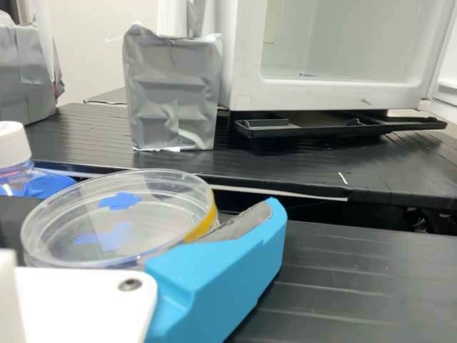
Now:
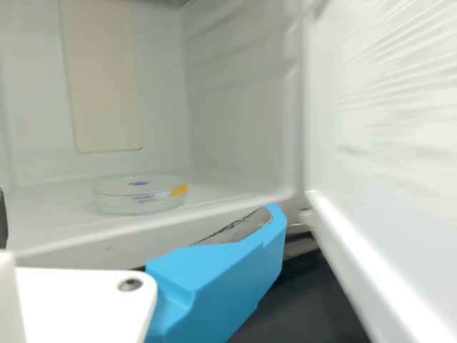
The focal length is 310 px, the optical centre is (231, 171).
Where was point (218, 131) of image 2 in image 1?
[350, 32]
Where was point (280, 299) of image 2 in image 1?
[408, 145]
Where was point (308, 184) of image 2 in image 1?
[438, 76]
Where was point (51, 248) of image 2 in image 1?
[285, 81]
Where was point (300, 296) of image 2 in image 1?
[421, 146]
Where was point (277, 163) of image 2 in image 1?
[412, 59]
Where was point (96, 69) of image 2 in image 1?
out of view
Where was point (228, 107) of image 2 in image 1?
[369, 10]
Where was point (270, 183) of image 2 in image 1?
[400, 76]
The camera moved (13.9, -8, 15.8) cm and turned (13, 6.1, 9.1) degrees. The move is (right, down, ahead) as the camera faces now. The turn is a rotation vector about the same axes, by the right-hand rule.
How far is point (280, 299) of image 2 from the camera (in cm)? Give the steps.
Match in image 1: (408, 145)
Lens distortion: small
Without the rotation = (408, 145) rotated by (-13, -6.1, -9.1) degrees = (366, 191)
Disparity in y = 191 - 299 = -108 px
Pixels from centre = 191 - 171 = 20 px
Depth = (focal length · move down - pixels from centre · move ahead) / disparity = (310 · (-8) - 20 · 15.8) / (-108) = (-2480 - 316) / (-108) = -2796 / (-108) = 25.9 cm
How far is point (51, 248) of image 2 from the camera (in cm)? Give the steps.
Match in image 1: (285, 81)
Lens distortion: small
Without the rotation = (285, 81) rotated by (-13, -6.1, -9.1) degrees = (241, 150)
Disparity in x = 241 - 51 = 190 px
Pixels from centre = 241 - 231 = 10 px
Depth = (focal length · move right - pixels from centre · move ahead) / disparity = (310 · 13.9 - 10 · 15.8) / 190 = (4309 - 158) / 190 = 4151 / 190 = 21.8 cm
